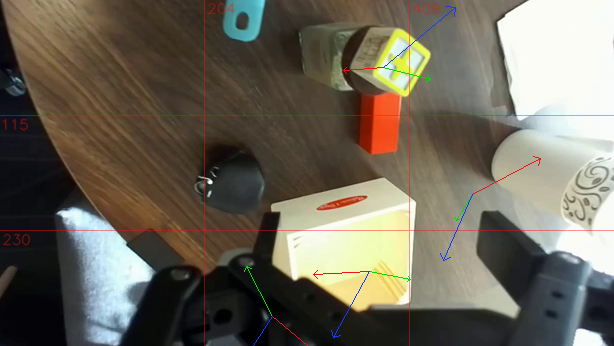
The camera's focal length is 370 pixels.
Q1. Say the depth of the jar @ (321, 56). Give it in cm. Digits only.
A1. 27.9

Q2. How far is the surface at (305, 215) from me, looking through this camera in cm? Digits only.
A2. 34.9

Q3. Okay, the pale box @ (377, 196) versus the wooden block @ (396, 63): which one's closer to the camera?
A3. wooden block

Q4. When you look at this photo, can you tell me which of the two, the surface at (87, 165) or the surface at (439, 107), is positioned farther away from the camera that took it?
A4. surface at (439, 107)

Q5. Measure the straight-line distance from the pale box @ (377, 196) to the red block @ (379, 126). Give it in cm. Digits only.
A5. 7.3

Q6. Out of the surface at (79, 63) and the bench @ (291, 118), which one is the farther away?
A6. bench @ (291, 118)

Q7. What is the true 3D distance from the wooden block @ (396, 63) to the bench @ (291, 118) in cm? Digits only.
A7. 16.2

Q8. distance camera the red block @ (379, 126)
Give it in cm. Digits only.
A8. 34.9

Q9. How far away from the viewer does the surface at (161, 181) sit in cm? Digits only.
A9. 33.4

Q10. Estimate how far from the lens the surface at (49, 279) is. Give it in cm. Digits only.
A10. 138.3

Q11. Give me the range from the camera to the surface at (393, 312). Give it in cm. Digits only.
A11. 9.5

